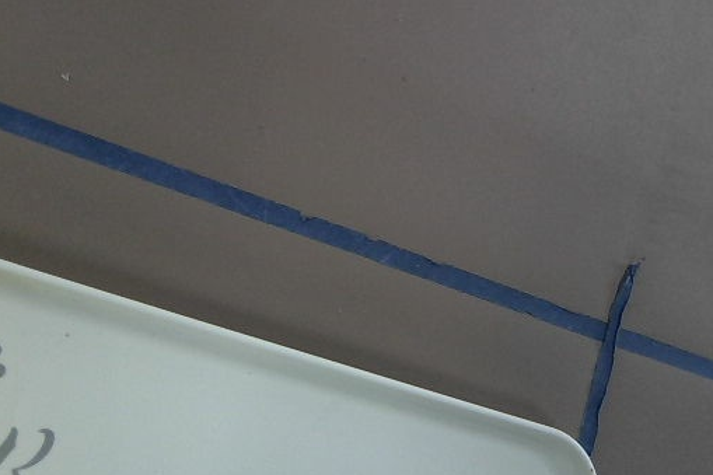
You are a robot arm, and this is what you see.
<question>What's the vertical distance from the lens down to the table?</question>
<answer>approximately 11.3 in</answer>
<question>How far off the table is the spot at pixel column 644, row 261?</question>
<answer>approximately 0.0 in</answer>
